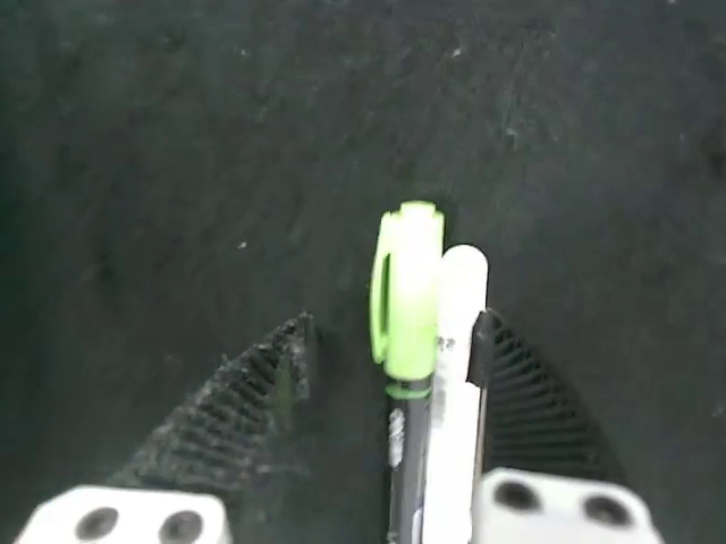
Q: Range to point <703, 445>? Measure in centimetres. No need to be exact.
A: 15cm
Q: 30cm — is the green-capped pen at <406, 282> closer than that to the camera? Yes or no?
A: yes
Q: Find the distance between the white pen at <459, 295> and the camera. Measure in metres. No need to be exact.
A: 0.13m
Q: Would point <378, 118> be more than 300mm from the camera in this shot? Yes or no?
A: no
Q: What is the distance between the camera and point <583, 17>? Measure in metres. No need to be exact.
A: 0.12m
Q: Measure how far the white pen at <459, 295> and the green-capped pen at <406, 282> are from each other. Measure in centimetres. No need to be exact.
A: 2cm
